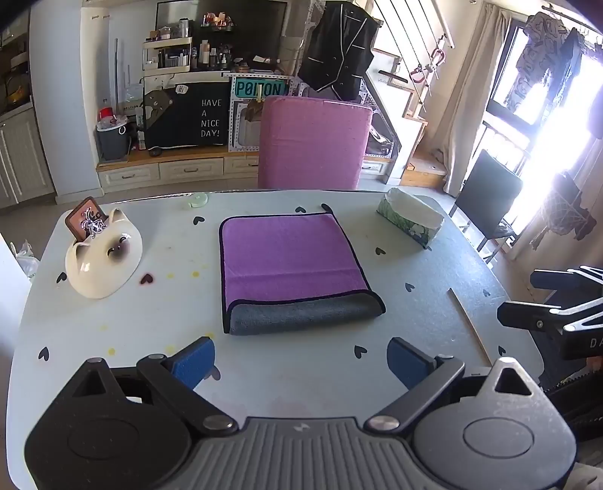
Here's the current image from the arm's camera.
**If you wanted to hide one of these under the other, which would go underneath, the folded purple towel seen at x=290, y=259 or the tissue pack?
[A] the tissue pack [B] the folded purple towel**
A

**Placing ten identical items end to end, which would make the shorter row: ten of the folded purple towel seen at x=290, y=259 or the tissue pack?
[A] the folded purple towel [B] the tissue pack**
B

**If this photo were rotated 360 degrees, which side would the tissue pack be on, right or left?
[A] left [B] right**
B

**If the image is split into two equal columns numbered 0 and 1 from the right, which holds the tissue pack, column 1 or column 0?
[A] column 0 [B] column 1**
A

**Sorting detections by x descending, would the cat-face dish seen at x=103, y=259 come before or after an object sitting exactly at the image centre?
[A] before [B] after**
B

